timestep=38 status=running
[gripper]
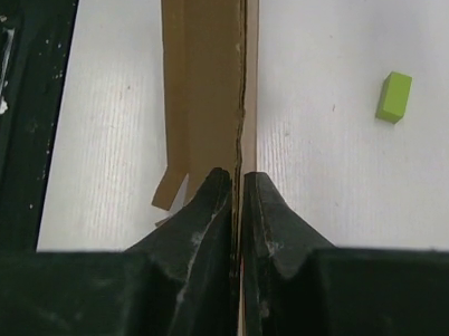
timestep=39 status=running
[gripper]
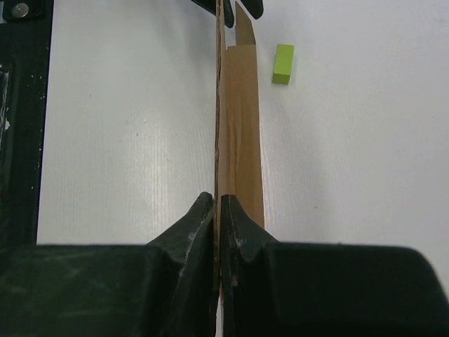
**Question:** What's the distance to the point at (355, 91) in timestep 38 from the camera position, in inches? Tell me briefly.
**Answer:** The camera is 19.4 in from the point at (355, 91) in timestep 38.

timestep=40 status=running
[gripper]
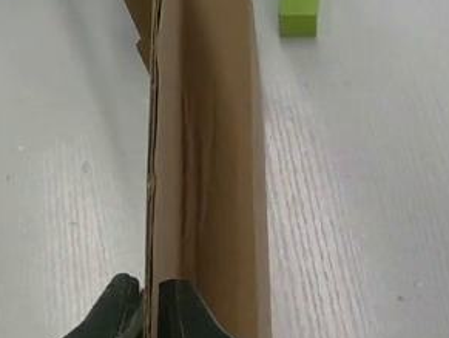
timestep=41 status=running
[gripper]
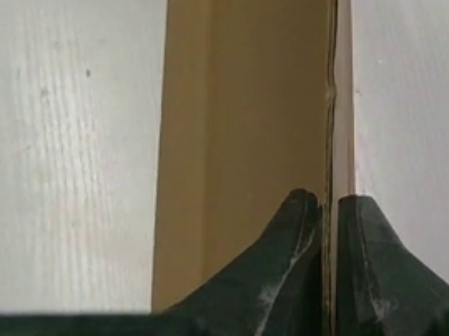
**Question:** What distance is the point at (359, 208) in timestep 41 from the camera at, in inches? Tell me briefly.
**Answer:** Its depth is about 5.0 in.

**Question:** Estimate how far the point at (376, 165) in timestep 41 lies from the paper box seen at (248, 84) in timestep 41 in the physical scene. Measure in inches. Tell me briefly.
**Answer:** Around 3.6 in.

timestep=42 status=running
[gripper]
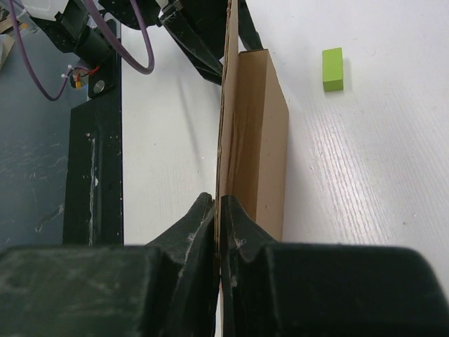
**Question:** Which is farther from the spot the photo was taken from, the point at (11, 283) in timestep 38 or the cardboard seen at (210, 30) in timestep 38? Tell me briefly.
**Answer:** Farther: the cardboard seen at (210, 30) in timestep 38

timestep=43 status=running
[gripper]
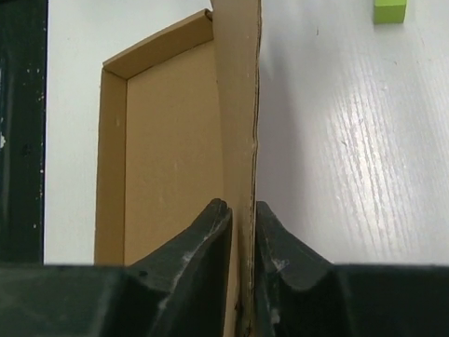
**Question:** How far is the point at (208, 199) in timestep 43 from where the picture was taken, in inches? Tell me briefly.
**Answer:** 11.4 in or so.

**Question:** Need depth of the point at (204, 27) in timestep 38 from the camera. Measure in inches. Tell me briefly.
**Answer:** Close to 11.1 in.

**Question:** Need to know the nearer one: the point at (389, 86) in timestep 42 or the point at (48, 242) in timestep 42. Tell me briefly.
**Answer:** It's the point at (389, 86) in timestep 42.

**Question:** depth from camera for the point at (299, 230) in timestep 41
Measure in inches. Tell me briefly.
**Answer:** Approximately 4.5 in.

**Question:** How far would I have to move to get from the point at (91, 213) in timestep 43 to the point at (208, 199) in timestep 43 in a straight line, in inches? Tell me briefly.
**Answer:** Best guess: 5.5 in.

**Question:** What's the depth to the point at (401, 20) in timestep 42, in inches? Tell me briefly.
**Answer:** The point at (401, 20) in timestep 42 sits about 14.3 in away.

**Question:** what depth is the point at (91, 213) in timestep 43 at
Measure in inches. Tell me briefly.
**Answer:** The point at (91, 213) in timestep 43 sits about 14.3 in away.

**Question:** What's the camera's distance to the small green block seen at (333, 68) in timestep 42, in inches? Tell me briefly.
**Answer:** The small green block seen at (333, 68) in timestep 42 sits about 14.0 in away.

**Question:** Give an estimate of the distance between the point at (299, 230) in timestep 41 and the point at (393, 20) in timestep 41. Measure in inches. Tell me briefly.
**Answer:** My estimate is 12.6 in.

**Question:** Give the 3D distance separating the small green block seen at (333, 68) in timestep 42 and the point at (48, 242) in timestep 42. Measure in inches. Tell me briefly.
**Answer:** Roughly 21.7 in in a straight line.

